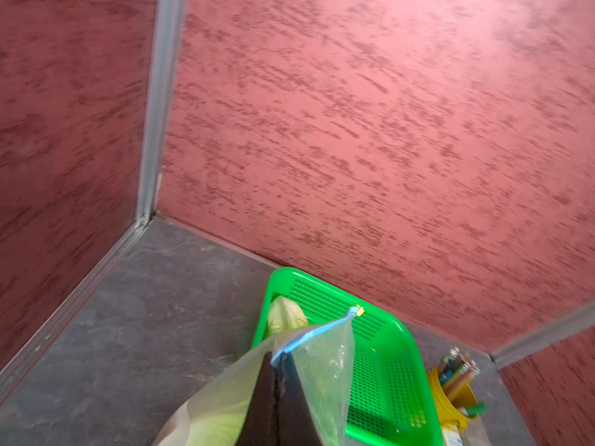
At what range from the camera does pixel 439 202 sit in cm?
59.3

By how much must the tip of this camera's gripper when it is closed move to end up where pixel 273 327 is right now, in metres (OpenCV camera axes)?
(-0.040, 0.141, 0.391)

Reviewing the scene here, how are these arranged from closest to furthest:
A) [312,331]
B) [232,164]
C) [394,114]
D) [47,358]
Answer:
[312,331] < [47,358] < [394,114] < [232,164]

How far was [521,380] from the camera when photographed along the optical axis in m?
0.85

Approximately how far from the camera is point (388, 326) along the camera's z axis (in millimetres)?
627

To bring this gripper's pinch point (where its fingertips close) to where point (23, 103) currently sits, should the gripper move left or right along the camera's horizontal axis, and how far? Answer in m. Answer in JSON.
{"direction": "left", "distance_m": 0.270}

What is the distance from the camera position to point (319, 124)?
50.7cm

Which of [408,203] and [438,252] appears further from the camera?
[438,252]

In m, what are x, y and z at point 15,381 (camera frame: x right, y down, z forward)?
(-0.392, 0.207, 0.317)

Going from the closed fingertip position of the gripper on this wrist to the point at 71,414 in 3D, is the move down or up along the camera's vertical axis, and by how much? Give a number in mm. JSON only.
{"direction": "down", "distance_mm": 197}

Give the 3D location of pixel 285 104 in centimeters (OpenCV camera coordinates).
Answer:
(-2.6, -21.7, 49.0)

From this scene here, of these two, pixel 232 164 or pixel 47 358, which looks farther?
pixel 232 164

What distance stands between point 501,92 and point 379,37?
0.772ft

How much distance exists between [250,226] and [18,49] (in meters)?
0.50

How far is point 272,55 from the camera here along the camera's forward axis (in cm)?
44.5

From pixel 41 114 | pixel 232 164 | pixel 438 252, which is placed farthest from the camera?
pixel 438 252

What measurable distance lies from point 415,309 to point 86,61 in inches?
36.24

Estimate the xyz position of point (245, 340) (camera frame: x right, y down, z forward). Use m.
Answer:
(-0.108, 0.227, 0.513)

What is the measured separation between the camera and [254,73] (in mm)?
461

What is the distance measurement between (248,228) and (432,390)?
527 millimetres

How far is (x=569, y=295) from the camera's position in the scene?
74.4 centimetres

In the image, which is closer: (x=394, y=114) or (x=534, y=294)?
(x=394, y=114)

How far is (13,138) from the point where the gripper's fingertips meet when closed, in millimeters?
343

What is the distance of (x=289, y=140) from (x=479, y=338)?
86.9cm

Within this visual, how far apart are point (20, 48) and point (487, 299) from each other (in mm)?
1035

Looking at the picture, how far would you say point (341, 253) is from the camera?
0.70 m

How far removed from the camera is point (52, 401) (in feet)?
1.05
